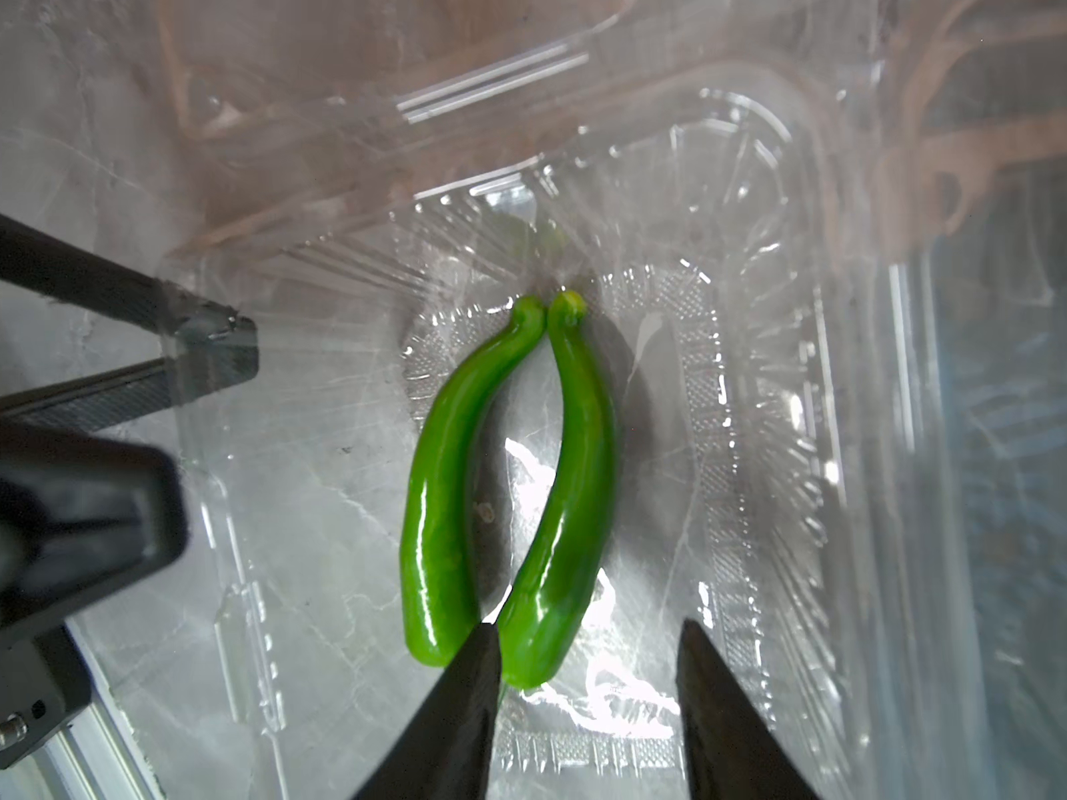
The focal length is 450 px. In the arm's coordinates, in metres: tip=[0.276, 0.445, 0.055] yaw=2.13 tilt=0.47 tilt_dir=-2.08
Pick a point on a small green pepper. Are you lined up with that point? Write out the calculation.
Small green pepper: at (437, 576)
Spot straight below the gripper: (621, 567)
Gap right in the image ~ -0.049 m
Gap up in the image ~ 0.000 m
Image right, in the arm's axes = (cos(yaw), sin(yaw)) = (cos(2.13), sin(2.13)) = (-0.531, 0.848)
Image up, in the arm's axes = (-sin(yaw), cos(yaw)) = (-0.848, -0.531)
Move = gap right * image right + gap up * image up = -0.049 * (-0.531, 0.848) + 0.000 * (-0.848, -0.531) = (0.026, -0.042) m
New position = tip + move = (0.276, 0.445) + (0.026, -0.042) = (0.302, 0.403) m
Length of the move = sqrt(0.026**2 + (-0.042)**2) = 0.049 m
Lined up (within 0.02 m)? 0.049 >= 0.02, so no
